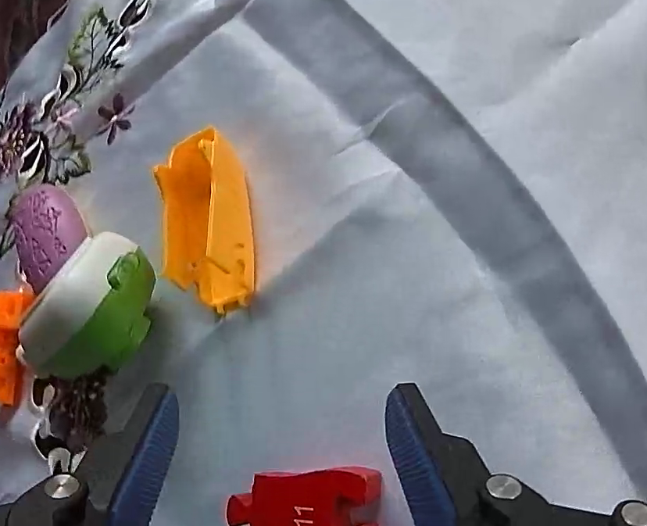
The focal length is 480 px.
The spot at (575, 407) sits 0.120 meters from the camera.
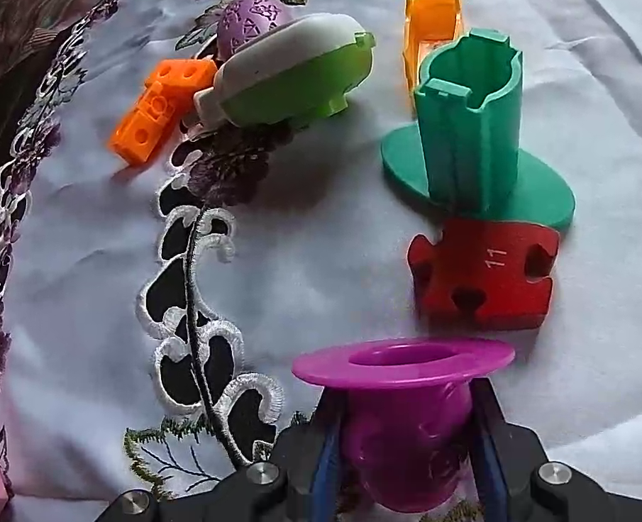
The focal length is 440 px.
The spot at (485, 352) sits 0.100 meters from the camera.
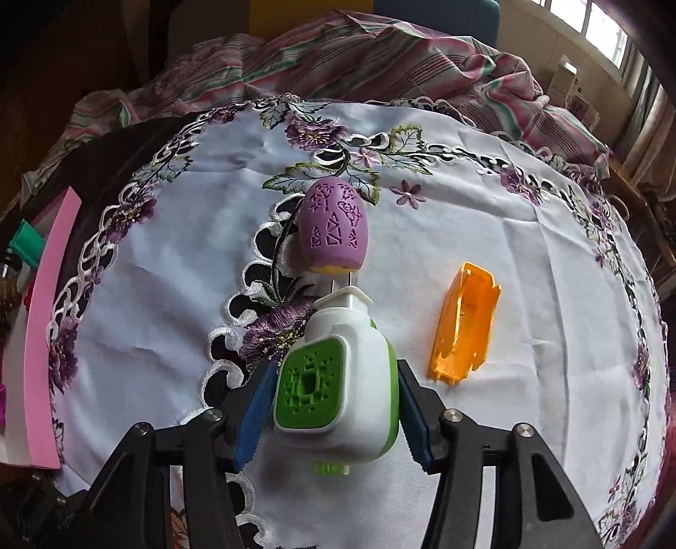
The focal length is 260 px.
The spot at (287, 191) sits 0.189 meters from the camera.
